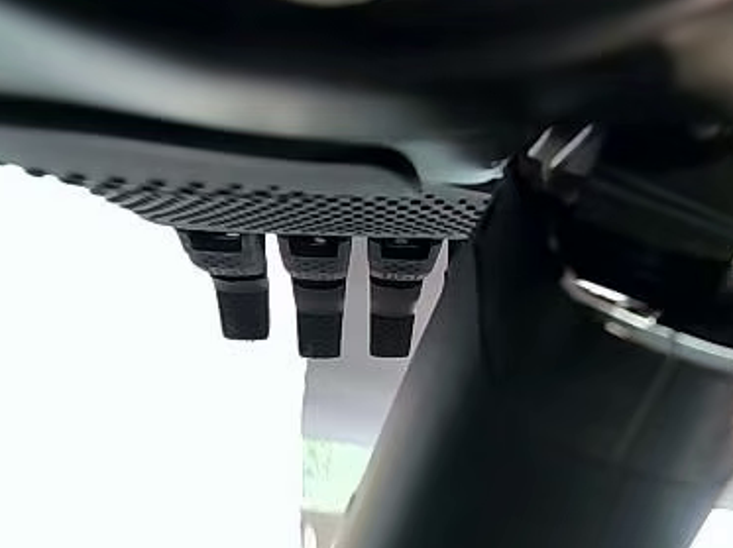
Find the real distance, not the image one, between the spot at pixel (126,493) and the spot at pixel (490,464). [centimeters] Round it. Around 51 centimeters.
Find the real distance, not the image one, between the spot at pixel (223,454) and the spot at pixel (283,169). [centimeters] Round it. Around 71 centimeters.
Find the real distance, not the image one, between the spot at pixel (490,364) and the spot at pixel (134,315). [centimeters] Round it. Around 51 centimeters.
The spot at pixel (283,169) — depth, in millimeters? 67 millimeters, roughly.
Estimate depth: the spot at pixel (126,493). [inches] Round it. The camera is 19 inches from the spot at pixel (126,493).
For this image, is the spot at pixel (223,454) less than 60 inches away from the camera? Yes.
